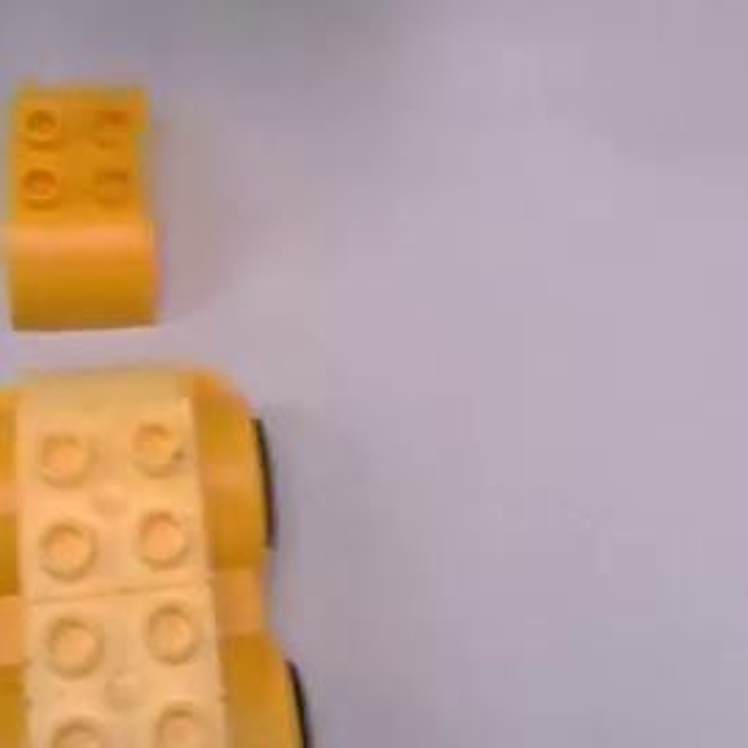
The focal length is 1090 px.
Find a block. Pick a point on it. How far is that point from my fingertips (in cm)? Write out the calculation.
Where the fingertips would meet: at (315, 674), depth ≈ 9.5 cm
Block: at (73, 238), depth ≈ 23.2 cm
Ahead = object depth − fingertip depth = 23.2 − 9.5 = 13.7 cm
Right of the fingertips ≈ -5.1 cm
Down from the fingertips ≈ -4.3 cm
Straight-line distance = √(ahead² + right² + down²) = √(13.7² + (-5.1)² + (-4.3)²) = 15.2 cm
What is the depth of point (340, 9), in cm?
30.1
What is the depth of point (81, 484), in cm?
18.6
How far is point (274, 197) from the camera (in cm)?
26.7
